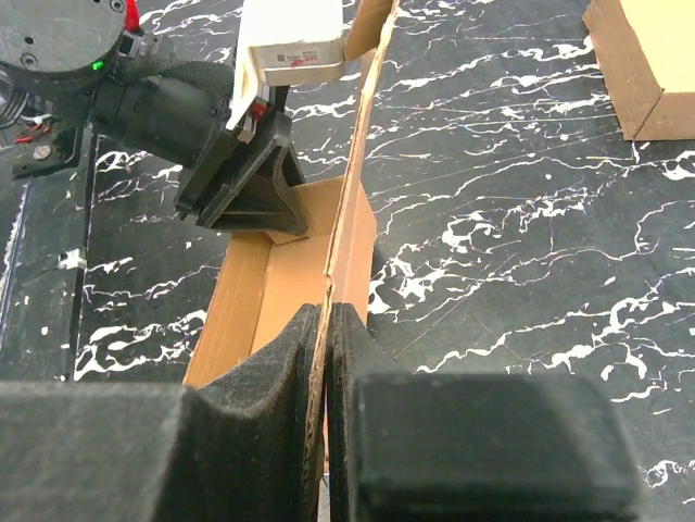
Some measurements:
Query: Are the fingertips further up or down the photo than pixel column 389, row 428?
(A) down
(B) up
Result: B
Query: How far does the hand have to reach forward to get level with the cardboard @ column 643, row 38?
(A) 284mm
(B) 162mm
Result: A
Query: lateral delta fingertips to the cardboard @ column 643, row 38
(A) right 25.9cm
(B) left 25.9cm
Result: A
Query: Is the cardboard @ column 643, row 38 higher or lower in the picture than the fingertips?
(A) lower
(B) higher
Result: B
